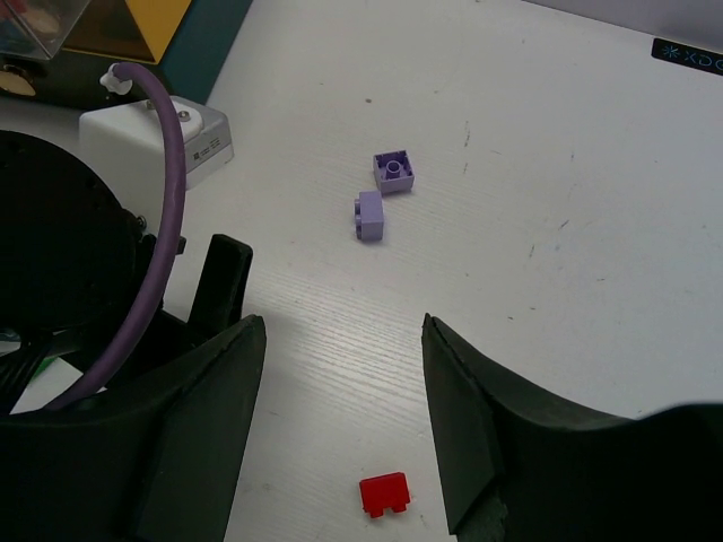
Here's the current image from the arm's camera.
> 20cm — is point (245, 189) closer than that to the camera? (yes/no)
no
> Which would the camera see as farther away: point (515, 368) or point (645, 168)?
point (645, 168)
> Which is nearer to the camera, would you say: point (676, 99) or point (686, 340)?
point (686, 340)
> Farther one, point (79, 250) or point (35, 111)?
point (35, 111)
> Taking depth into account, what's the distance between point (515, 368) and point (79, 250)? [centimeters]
approximately 32.0cm
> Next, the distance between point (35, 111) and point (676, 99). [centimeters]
approximately 68.1cm
